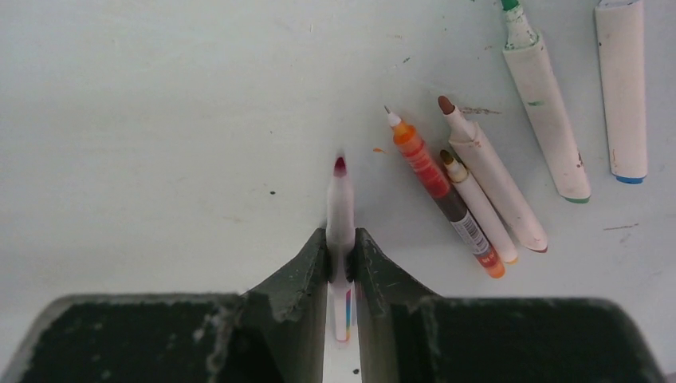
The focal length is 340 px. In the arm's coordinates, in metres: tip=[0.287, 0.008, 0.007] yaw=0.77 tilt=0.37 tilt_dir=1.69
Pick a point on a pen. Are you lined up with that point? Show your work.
Pen: pixel (411, 147)
Going straight down, the gripper lands at: (338, 229)
Gap right in the picture: about 0.026 m
Gap up in the picture: about 0.040 m
Picture right, in the arm's axes = (cos(yaw), sin(yaw)) = (cos(0.77), sin(0.77)) = (0.718, 0.696)
Picture up, in the arm's axes = (-sin(yaw), cos(yaw)) = (-0.696, 0.718)
Move = gap right * picture right + gap up * picture up = 0.026 * (0.718, 0.696) + 0.040 * (-0.696, 0.718) = (-0.009, 0.047) m
New position = tip + move = (0.287, 0.008) + (-0.009, 0.047) = (0.278, 0.055) m
Length of the move = sqrt((-0.009)^2 + 0.047^2) = 0.048 m
Lined up (within 0.02 m)? 0.048 >= 0.02, so no
